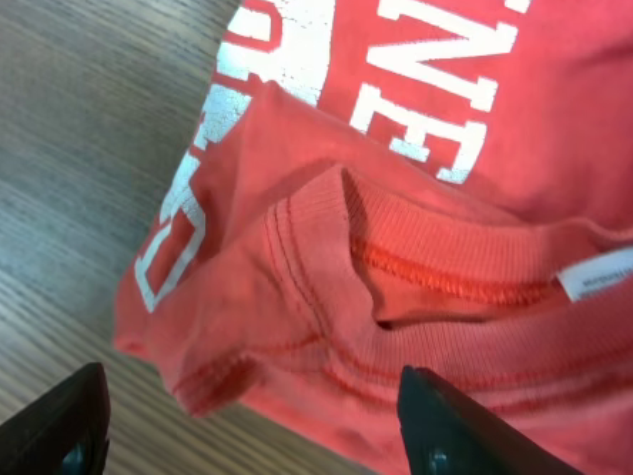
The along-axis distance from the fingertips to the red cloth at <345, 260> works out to 37 mm.
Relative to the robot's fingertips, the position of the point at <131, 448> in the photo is lower.
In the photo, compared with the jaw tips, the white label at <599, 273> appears higher.
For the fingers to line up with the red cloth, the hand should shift 22 mm right.
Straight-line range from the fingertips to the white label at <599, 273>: 98 mm.
